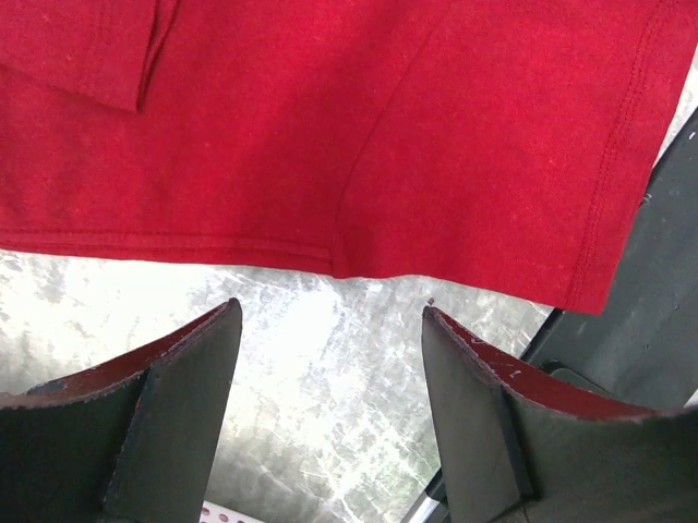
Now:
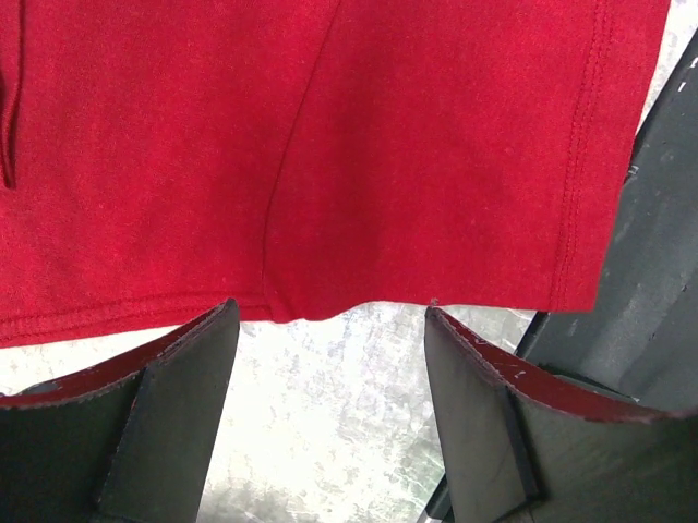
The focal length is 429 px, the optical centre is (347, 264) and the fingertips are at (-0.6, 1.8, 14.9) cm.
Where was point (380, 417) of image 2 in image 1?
[403, 387]
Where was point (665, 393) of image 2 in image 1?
[651, 402]
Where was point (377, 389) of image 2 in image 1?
[406, 359]
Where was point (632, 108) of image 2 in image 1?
[652, 144]
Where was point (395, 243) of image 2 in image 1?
[448, 226]
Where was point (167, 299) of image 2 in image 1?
[243, 239]
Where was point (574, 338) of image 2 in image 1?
[581, 338]
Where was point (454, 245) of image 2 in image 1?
[496, 236]
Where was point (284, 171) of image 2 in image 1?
[369, 143]
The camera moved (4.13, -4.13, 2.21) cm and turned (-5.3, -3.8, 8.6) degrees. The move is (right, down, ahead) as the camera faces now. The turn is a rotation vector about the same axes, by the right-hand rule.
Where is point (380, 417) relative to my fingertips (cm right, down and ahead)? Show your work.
Match in image 1: (403, 387)
Lens distortion: small
Corrected for the turn = (403, 387) rotated by (5.3, 3.8, -8.6) degrees = (445, 335)
Shift in y = 335 - 417 = -82 px
Pixels from centre = 335 - 264 = 71 px
Depth = (focal length * move down - pixels from centre * move ahead) / shift = (429 * (-4.13) - 71 * 2.21) / (-82) = (-1771.77 - 156.91) / (-82) = -1928.68 / (-82) = 23.5 cm
Right of the camera = (x - centre x) * depth / focal length = (380 - 347) * 23.5 / 429 = 1.8 cm
Down from the camera = (y - centre y) * depth / focal length = (417 - 264) * 23.5 / 429 = 8.4 cm
From the fingertips = (right, down, depth) - fingertips = (1.8, 8.4, 23.5) - (-0.6, 1.8, 14.9) = (2.4, 6.6, 8.6) cm
Between the fingers? no
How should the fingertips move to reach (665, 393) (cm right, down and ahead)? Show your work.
Match in image 1: (651, 402)
Lens distortion: small
Corrected for the turn = (651, 402) rotated by (5.3, 3.8, -8.6) degrees = (704, 315)
Shift in y = 315 - 393 = -78 px
Pixels from centre = 315 - 264 = 51 px
Depth = (focal length * move down - pixels from centre * move ahead) / shift = (429 * (-4.13) - 51 * 2.21) / (-78) = (-1771.77 - 112.71) / (-78) = -1884.48 / (-78) = 24.2 cm
Right of the camera: about 18.3 cm
Down from the camera: about 7.4 cm
From the fingertips = (right, down, depth) - fingertips = (18.3, 7.4, 24.2) - (-0.6, 1.8, 14.9) = (18.9, 5.6, 9.3) cm
Between the fingers? no
